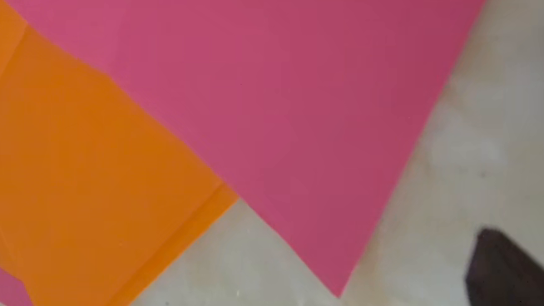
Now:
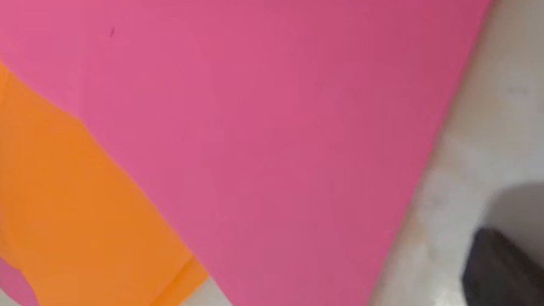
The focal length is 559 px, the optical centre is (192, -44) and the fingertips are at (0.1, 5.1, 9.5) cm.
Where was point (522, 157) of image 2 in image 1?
[500, 90]
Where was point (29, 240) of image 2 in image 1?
[17, 216]
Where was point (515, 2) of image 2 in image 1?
out of view
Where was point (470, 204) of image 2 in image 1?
[461, 132]
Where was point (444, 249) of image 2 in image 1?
[438, 168]
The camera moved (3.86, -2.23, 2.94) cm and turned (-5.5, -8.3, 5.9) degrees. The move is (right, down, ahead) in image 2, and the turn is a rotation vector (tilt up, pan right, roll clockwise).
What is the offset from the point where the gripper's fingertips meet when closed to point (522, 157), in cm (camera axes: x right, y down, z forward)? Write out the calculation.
Same point in image 1: (500, 90)
Lens distortion: small
Corrected for the turn = (500, 90) rotated by (5.5, 8.3, -5.9) degrees = (620, 6)
Shift in y = 6 - 157 = -151 px
Pixels from centre = 6 - (-44) = 50 px
Depth = (focal length * move down - pixels from centre * move ahead) / shift = (559 * (-2.23) - 50 * 2.94) / (-151) = (-1246.57 - 147) / (-151) = -1393.57 / (-151) = 9.2 cm
Right of the camera: about 5.5 cm
Down from the camera: about 3.1 cm
From the fingertips = (right, down, depth) - fingertips = (5.5, 3.1, 9.2) - (0.1, 5.1, 9.5) = (5.4, -2.0, -0.3) cm
Is that point where the fingertips would close? no
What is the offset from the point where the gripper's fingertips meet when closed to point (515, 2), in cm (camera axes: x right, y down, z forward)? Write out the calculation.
Same point in image 1: out of view, so can't triangulate
Depth: about 8.6 cm
Right of the camera = (x - centre x) * depth / focal length = (515 - 192) * 8.6 / 559 = 5.0 cm
Down from the camera = (y - centre y) * depth / focal length = (2 - (-44)) * 8.6 / 559 = 0.7 cm
From the fingertips = (right, down, depth) - fingertips = (5.0, 0.7, 8.6) - (0.1, 5.1, 9.5) = (4.9, -4.4, -0.9) cm
Is that point where the fingertips would close? no
